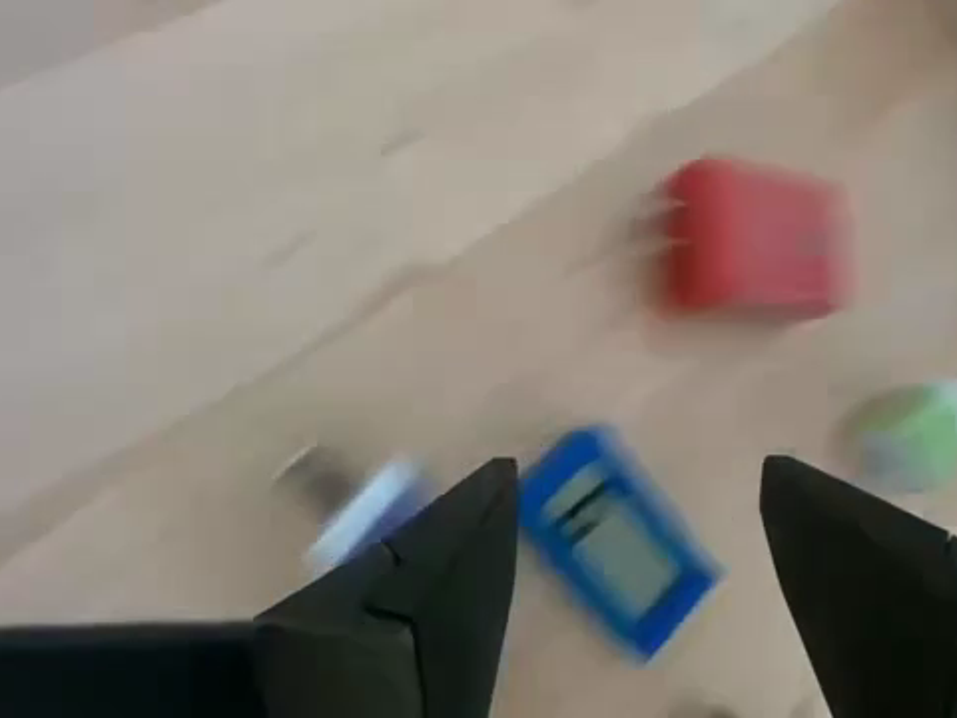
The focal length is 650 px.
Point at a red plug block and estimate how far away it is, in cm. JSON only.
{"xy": [752, 222], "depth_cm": 21.3}
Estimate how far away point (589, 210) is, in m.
0.220
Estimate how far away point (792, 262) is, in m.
0.218
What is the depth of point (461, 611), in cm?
7.2
